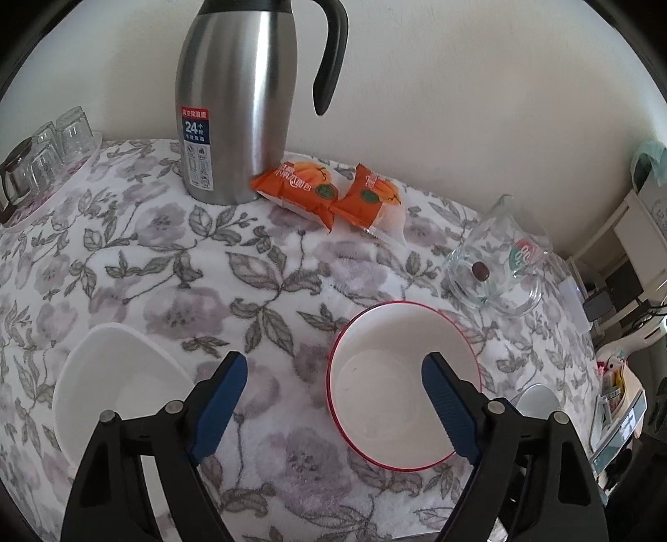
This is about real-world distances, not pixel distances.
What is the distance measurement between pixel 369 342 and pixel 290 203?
6.26 inches

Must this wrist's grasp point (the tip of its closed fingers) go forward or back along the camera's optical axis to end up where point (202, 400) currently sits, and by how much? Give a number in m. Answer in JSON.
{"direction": "back", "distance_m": 0.059}

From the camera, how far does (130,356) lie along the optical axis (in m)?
0.14

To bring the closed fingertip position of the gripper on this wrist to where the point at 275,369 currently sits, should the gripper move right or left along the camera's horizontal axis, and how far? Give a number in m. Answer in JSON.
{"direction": "left", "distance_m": 0.044}

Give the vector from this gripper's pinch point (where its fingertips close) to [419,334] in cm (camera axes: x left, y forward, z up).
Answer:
(-6.8, 5.9, -0.2)

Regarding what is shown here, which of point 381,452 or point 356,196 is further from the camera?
point 356,196

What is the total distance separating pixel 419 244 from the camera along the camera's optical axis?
29.4 centimetres

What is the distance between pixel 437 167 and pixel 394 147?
80 millimetres

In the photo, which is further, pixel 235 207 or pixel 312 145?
pixel 312 145

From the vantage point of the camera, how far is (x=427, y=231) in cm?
31.3

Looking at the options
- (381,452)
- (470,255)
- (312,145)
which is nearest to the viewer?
(381,452)

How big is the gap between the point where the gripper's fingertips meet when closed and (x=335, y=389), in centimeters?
7.5

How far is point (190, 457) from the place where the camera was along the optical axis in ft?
0.17

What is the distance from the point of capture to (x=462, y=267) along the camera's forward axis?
0.25m

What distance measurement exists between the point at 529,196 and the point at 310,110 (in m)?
0.42

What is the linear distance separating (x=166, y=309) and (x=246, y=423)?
11.5 cm

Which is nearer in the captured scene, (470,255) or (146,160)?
(470,255)

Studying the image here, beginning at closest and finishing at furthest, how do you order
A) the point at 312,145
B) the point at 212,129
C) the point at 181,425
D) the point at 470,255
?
the point at 181,425, the point at 212,129, the point at 470,255, the point at 312,145

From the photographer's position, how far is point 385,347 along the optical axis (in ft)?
0.71

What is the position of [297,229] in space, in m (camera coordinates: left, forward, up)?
(0.037, 0.262, 0.060)

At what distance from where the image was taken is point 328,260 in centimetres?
24.4

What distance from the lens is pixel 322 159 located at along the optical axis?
0.36 m

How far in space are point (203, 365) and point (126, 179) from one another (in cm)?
29.4

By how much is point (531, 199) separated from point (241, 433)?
1.873ft

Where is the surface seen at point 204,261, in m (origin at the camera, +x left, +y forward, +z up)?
(0.119, 0.215, 0.024)

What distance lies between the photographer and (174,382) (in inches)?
6.26

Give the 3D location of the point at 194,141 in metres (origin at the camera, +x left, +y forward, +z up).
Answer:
(0.132, 0.190, 0.139)
